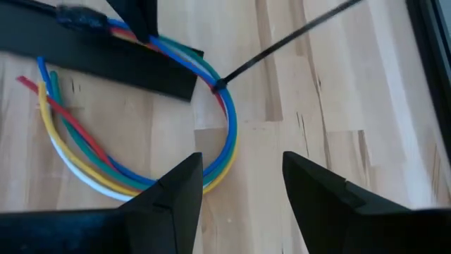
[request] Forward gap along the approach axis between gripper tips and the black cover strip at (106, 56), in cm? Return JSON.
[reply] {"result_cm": 11.6}
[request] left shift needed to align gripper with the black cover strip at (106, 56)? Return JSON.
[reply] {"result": true}
